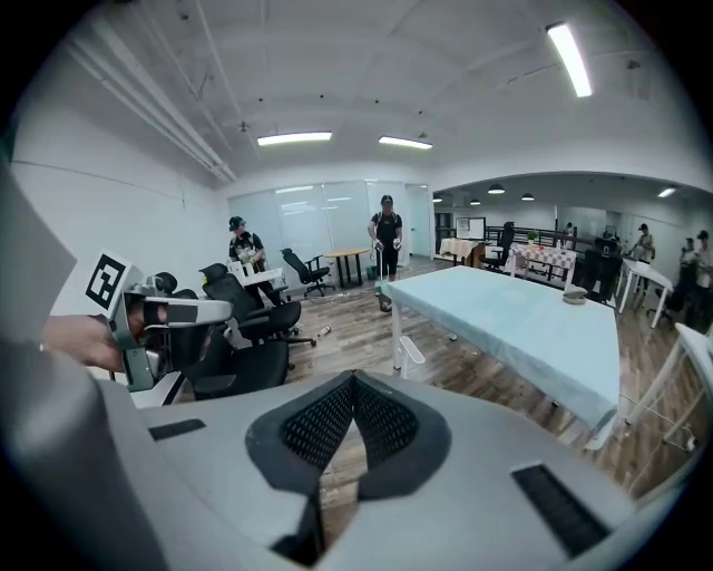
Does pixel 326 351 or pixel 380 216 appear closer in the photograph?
pixel 326 351

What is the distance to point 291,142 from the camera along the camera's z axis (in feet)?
9.283

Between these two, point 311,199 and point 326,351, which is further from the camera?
point 311,199

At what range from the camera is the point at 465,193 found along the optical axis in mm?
5217

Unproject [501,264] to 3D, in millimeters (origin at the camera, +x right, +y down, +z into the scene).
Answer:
(2604, -441, 2410)

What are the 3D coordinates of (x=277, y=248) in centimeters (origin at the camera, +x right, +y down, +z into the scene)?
(-170.7, -92.1, 348.1)

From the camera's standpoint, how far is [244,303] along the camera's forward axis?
1479mm

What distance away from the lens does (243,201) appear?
294.7 cm

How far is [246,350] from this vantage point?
41.18 inches

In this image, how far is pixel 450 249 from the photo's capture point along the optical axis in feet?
10.584

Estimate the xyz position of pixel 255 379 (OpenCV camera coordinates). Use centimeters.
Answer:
(-54.4, 49.4, 78.0)

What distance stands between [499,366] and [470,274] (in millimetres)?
836

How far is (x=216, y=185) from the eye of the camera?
102.61 inches

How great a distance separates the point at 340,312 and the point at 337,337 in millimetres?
616

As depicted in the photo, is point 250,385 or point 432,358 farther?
point 432,358

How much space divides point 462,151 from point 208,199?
5.705 metres

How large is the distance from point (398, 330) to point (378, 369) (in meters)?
0.421

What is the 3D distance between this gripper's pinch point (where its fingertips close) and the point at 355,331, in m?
1.877

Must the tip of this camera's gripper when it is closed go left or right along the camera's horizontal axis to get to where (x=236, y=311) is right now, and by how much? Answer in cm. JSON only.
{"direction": "left", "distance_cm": 104.5}

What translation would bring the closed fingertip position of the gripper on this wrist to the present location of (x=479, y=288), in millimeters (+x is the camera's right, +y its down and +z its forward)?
(741, -61, 753)

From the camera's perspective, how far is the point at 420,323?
74.62 inches

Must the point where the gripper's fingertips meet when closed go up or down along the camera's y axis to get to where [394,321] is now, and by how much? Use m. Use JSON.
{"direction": "down", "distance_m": 0.179}

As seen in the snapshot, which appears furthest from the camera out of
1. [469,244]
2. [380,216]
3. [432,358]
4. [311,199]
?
[311,199]

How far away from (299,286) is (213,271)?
253.2cm

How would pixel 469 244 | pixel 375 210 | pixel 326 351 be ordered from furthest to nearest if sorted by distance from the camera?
pixel 375 210 > pixel 469 244 > pixel 326 351

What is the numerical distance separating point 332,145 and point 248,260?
3355 millimetres

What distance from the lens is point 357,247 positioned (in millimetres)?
4073
